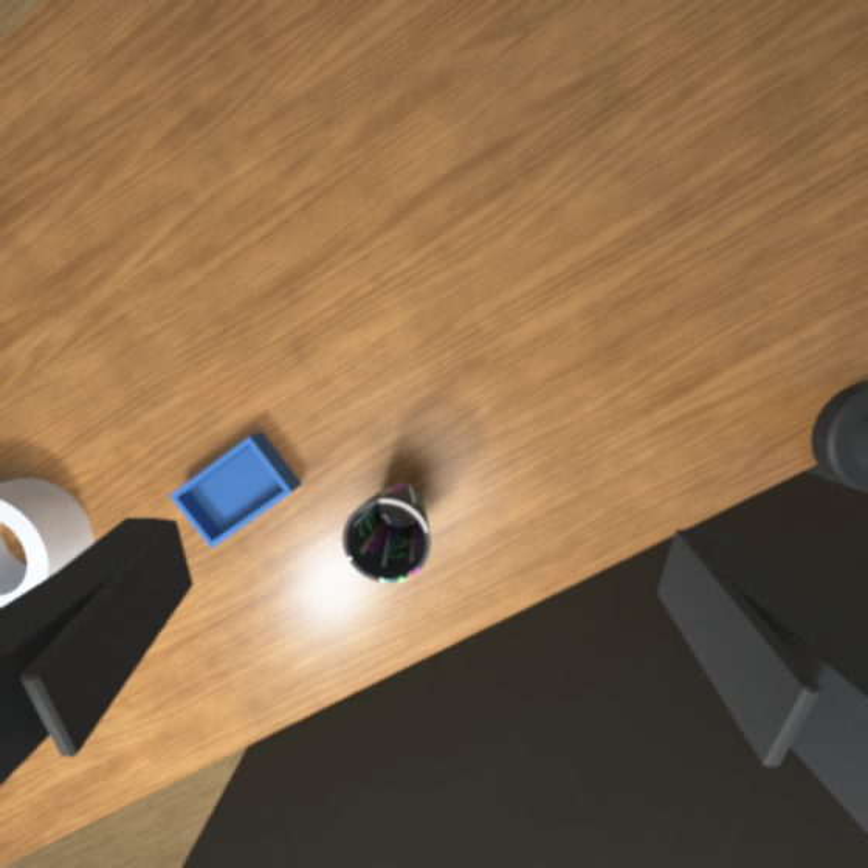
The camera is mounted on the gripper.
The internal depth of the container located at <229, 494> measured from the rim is 2 centimetres.
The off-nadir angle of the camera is 11°.
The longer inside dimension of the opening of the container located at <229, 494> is 8 centimetres.
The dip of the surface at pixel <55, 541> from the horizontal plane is 90°.
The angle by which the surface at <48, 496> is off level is 90°.
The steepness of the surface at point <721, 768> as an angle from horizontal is 90°.
